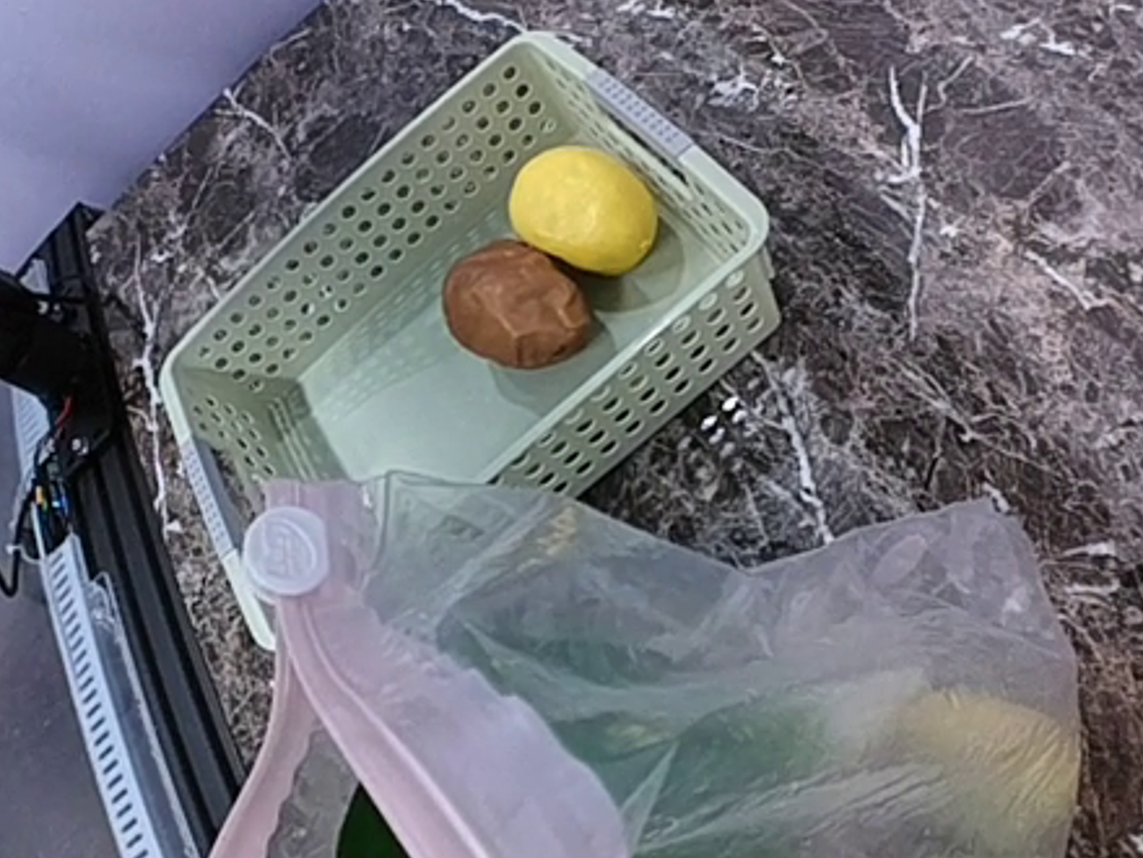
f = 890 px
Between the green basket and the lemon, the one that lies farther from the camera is the green basket.
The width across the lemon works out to 82 millimetres.
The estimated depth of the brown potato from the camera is 422 millimetres.
